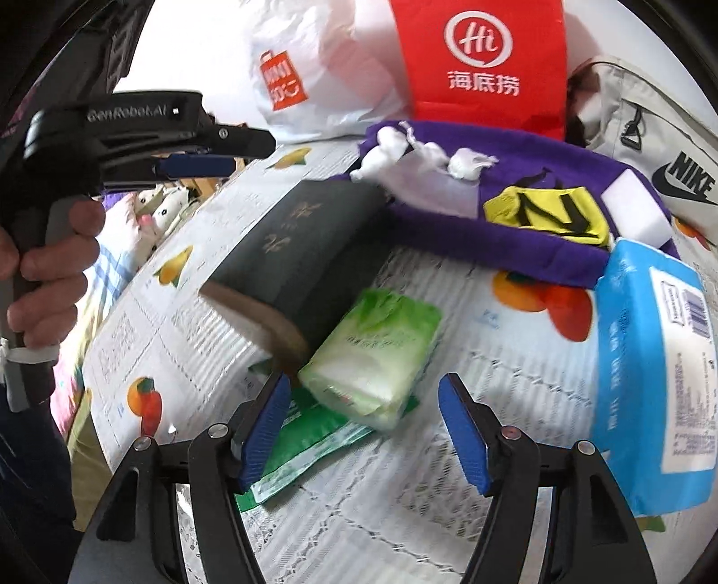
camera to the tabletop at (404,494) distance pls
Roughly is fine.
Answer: 0.12 m
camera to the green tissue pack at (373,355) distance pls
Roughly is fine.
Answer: 0.13 m
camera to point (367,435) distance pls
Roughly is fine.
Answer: 0.14 m
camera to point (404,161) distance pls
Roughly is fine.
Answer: 0.23 m
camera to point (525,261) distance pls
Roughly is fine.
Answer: 0.16 m
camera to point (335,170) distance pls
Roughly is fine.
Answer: 0.33 m
